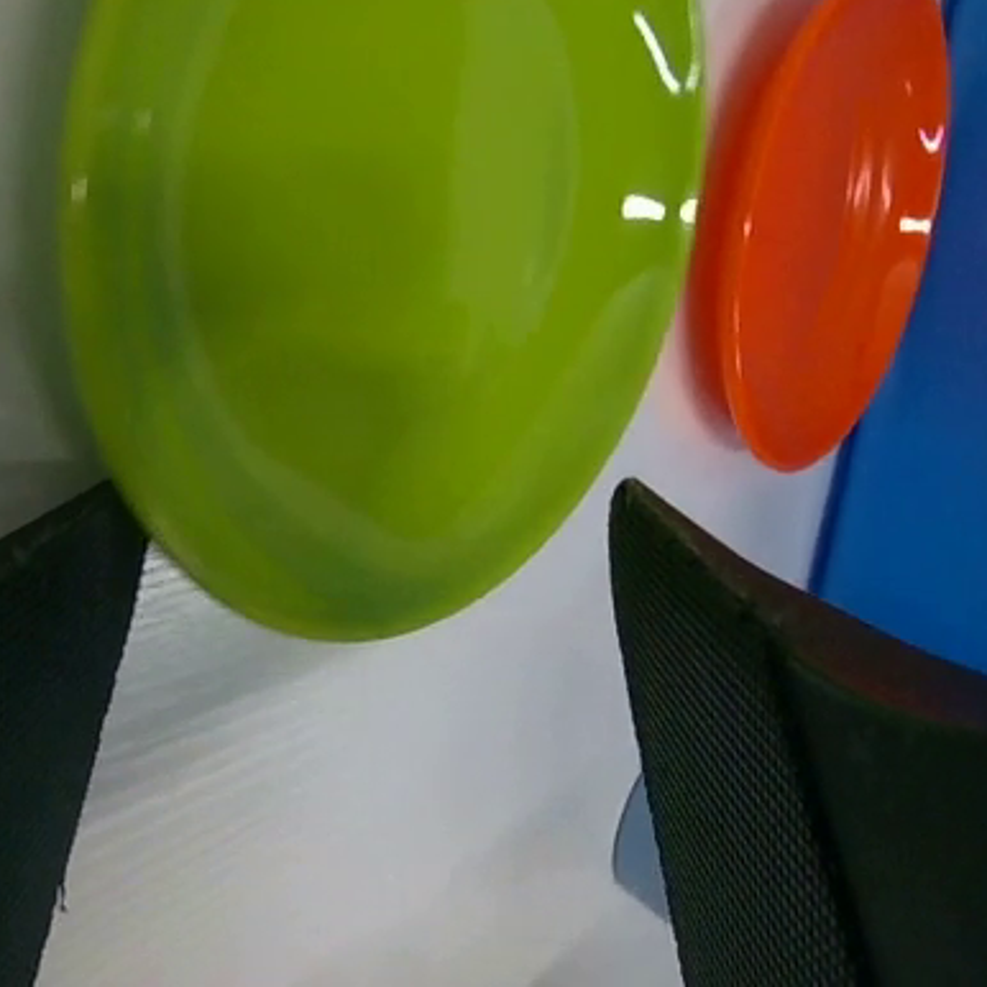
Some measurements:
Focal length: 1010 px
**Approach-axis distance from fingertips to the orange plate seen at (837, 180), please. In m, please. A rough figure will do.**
Approximately 0.16 m.

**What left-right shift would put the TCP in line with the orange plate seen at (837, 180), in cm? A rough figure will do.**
I'd say 14 cm right.

